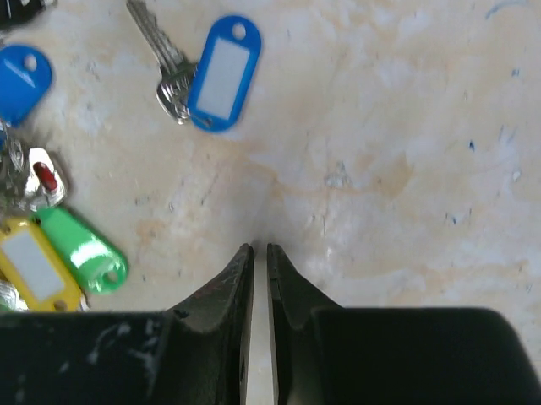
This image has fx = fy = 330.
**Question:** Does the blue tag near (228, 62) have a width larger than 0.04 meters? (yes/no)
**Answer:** No

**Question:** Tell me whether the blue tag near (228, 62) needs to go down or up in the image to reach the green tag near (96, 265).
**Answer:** down

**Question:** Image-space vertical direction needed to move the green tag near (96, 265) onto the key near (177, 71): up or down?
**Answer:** up

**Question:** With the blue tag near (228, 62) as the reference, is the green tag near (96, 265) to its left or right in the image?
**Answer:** left

